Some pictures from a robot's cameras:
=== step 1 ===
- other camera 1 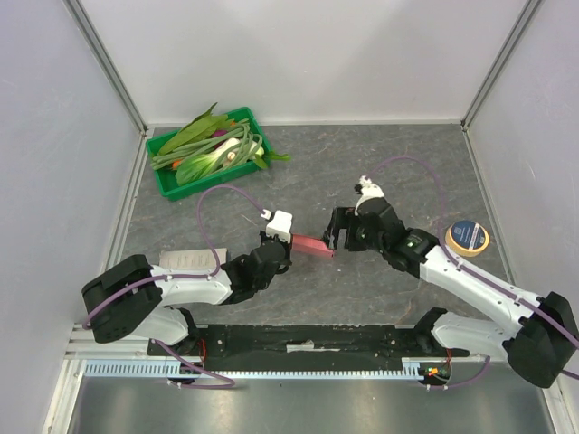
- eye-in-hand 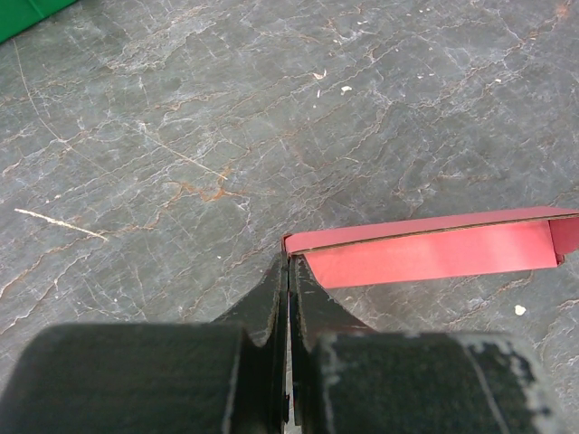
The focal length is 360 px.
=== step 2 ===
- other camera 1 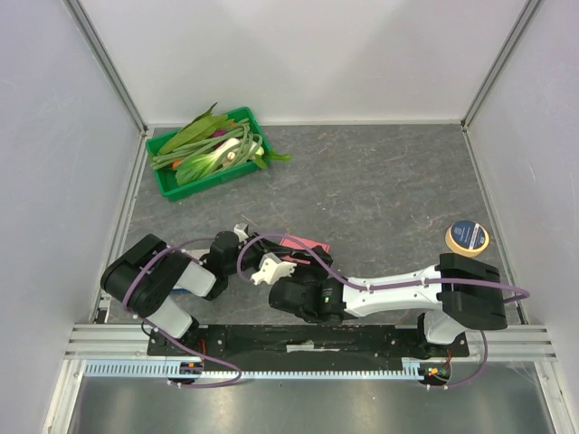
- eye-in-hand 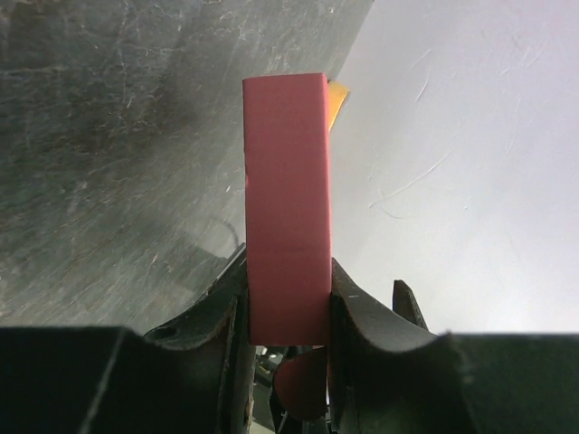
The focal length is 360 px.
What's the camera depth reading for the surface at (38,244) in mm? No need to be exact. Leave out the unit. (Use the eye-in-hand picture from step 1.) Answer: 231
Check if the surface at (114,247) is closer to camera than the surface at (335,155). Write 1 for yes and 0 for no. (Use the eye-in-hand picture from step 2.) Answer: 1
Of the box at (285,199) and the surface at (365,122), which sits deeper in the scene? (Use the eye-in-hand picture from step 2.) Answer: surface at (365,122)
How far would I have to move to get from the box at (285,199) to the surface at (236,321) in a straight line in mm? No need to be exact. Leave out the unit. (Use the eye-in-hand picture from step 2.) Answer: 36
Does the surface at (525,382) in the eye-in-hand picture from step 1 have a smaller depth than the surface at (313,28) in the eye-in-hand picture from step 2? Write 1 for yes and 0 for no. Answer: 1
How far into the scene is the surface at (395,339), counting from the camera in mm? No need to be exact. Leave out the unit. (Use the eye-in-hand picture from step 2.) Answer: 70
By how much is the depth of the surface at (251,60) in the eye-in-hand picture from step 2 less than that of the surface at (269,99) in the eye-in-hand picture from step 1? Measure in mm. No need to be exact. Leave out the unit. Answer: 91
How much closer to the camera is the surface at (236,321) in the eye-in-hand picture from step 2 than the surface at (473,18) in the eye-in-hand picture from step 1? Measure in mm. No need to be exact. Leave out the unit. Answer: 232
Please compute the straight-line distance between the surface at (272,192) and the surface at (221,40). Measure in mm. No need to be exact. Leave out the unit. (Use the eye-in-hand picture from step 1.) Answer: 147
